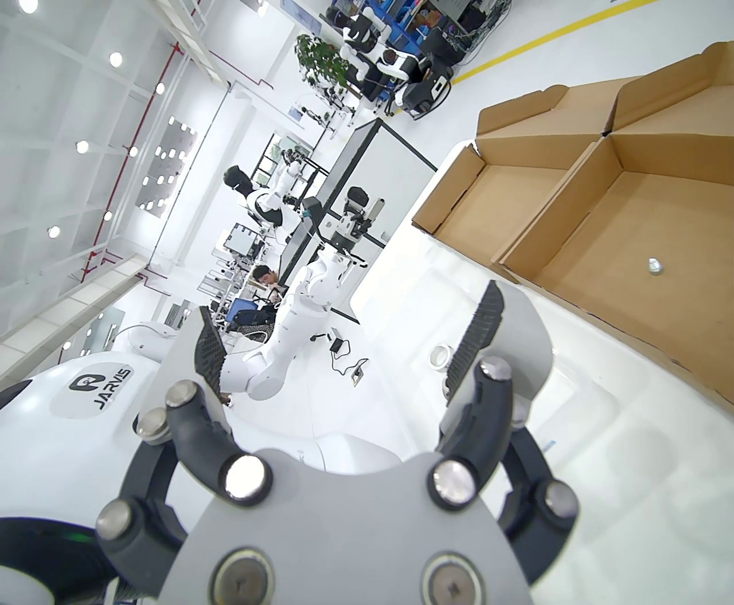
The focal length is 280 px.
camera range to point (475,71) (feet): 8.5
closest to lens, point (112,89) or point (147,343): point (147,343)
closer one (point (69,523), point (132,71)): point (69,523)
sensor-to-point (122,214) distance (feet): 15.5
